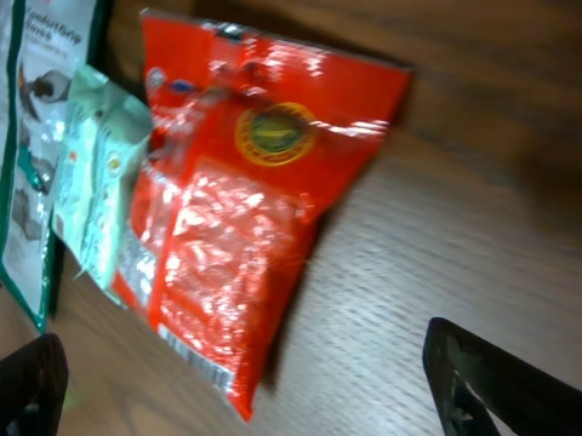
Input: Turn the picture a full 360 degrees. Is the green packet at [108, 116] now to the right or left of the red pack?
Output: left
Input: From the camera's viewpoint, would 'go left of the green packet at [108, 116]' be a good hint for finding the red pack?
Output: no
